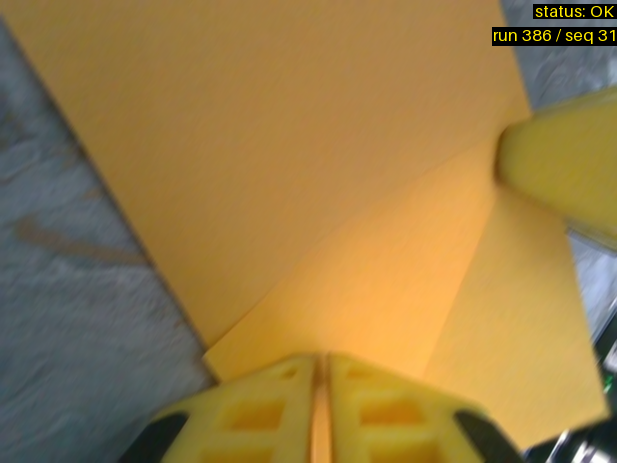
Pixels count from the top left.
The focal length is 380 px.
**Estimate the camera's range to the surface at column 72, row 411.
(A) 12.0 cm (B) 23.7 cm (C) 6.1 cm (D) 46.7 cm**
(C) 6.1 cm

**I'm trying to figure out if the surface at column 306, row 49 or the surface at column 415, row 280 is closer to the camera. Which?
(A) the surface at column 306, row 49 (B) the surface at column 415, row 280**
(A) the surface at column 306, row 49

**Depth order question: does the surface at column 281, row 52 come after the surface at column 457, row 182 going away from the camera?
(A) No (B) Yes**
(A) No

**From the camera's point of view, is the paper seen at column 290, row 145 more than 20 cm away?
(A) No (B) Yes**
(A) No

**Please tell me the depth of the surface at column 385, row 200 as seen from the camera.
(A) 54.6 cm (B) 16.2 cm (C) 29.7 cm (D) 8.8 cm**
(D) 8.8 cm

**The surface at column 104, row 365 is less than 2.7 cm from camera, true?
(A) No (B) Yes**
(A) No

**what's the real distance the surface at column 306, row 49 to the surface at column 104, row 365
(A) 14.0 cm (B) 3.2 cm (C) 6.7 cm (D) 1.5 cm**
(C) 6.7 cm

